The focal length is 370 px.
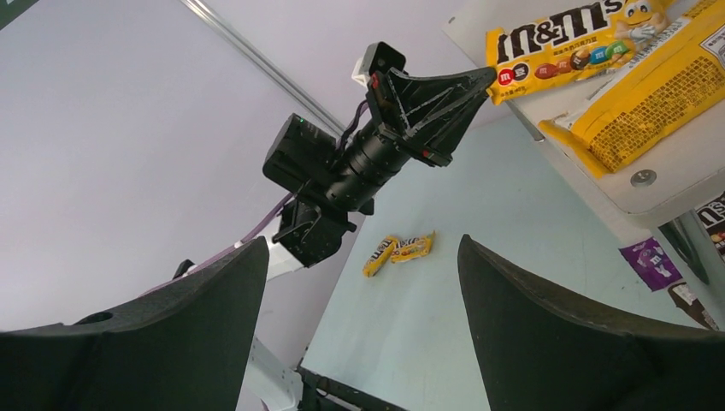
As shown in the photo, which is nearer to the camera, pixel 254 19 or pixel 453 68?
pixel 453 68

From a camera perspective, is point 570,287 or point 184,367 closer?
point 184,367

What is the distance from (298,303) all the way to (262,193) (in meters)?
0.332

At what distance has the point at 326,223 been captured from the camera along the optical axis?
401mm

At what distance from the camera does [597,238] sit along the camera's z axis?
571mm

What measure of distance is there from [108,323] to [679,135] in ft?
0.863

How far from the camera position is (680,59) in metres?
0.197

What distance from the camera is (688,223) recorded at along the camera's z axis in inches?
8.29

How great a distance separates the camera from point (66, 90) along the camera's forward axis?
810mm

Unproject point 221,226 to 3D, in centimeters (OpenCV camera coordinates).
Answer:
(-37.6, 5.4, 96.2)

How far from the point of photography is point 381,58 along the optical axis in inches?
15.64

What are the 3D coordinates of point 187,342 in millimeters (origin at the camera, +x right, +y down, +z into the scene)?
(-39, 30, 80)

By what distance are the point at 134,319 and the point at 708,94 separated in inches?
10.58

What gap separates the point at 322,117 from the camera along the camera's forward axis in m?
1.188

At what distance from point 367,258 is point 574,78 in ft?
2.668

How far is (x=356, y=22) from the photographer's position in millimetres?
874

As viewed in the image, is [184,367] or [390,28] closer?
[184,367]

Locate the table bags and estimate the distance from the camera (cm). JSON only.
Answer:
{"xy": [397, 251], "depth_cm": 90.5}
